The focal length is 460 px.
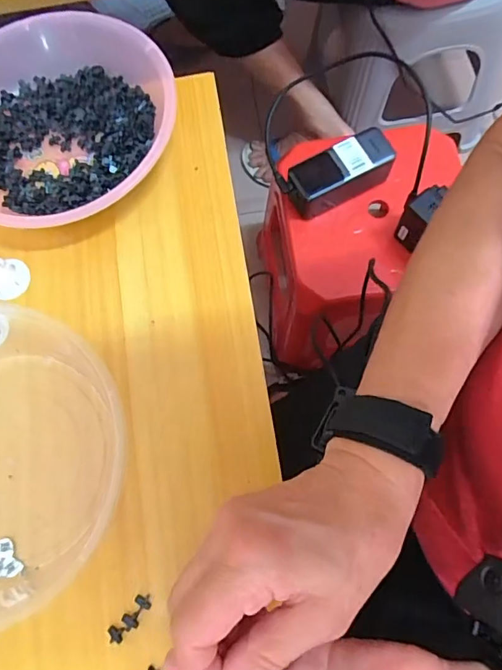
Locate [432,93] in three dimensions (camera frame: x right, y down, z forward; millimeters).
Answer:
(352, -468, 921)

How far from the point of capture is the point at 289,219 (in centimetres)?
62.8

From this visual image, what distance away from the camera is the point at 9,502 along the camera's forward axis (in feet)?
0.99

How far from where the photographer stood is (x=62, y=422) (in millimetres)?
318

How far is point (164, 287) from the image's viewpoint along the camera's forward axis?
34.4cm

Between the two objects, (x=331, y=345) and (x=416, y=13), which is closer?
(x=331, y=345)

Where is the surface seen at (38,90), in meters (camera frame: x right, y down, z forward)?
(-0.181, -0.208, 0.398)

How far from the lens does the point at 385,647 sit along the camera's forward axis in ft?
0.72

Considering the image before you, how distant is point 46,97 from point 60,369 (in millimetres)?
236

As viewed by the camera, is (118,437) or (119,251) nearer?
(118,437)

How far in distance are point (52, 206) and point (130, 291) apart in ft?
0.28

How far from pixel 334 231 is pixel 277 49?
1.160 ft

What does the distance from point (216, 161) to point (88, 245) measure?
124 mm

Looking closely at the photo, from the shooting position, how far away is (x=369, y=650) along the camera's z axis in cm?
22.3

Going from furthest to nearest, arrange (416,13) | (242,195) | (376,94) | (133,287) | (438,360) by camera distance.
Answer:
(242,195) → (376,94) → (416,13) → (133,287) → (438,360)

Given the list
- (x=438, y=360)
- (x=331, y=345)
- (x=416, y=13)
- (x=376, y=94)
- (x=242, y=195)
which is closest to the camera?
(x=438, y=360)

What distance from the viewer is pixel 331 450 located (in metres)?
0.24

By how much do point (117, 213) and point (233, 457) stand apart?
207 mm

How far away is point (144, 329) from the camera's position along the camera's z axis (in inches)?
13.22

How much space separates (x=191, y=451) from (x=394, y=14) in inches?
27.55

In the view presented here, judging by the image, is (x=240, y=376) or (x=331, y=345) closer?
(x=240, y=376)

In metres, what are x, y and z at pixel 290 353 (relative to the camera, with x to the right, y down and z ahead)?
(0.065, 0.032, 0.763)

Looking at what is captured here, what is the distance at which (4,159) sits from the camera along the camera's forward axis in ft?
1.25
